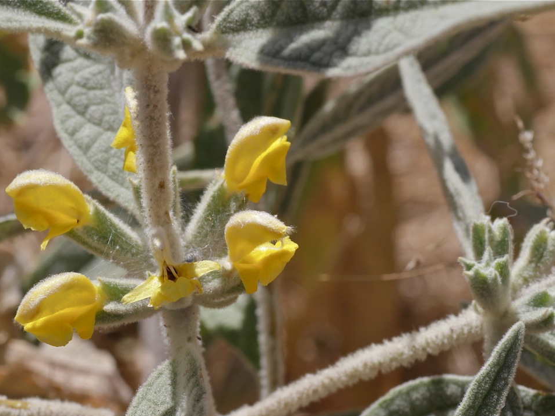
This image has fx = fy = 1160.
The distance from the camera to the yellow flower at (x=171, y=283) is 0.229m.
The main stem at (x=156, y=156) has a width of 0.007m.
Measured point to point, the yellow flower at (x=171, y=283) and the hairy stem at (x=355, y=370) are 0.057m apart.
